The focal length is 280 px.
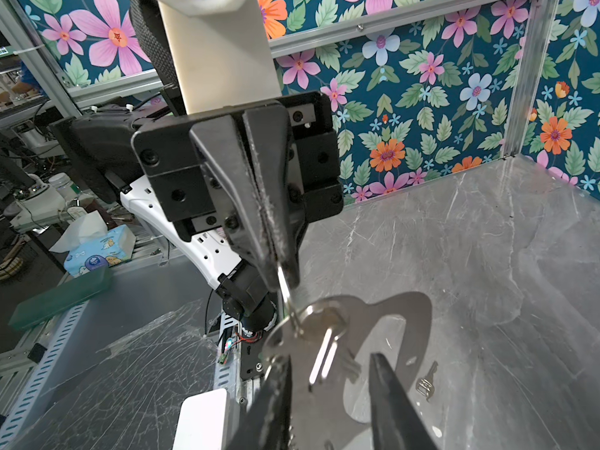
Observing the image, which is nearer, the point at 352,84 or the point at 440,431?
the point at 440,431

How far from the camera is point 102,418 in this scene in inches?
20.22

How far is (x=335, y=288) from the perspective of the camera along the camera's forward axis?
0.57 m

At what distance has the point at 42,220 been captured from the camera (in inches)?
42.03

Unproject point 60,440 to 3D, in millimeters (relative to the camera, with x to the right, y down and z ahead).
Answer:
(-377, 319, 509)

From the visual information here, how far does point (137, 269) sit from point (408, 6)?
86.3 centimetres

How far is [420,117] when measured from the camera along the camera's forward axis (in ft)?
2.29

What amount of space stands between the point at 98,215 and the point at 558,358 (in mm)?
1008

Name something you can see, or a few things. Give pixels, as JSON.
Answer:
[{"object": "keys", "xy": [323, 356]}, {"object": "small silver keyring", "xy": [290, 313]}]

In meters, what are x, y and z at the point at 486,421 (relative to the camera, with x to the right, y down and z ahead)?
(0.248, 0.244, 0.357)

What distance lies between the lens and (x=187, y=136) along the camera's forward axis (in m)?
0.14

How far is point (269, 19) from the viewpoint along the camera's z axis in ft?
1.79

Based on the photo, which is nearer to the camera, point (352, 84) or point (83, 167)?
point (83, 167)

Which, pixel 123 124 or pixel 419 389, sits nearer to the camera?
pixel 123 124

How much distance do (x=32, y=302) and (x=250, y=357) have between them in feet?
1.95

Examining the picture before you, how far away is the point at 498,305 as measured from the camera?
0.45 metres

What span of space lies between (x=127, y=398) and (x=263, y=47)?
1.938ft

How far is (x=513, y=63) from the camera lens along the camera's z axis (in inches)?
24.99
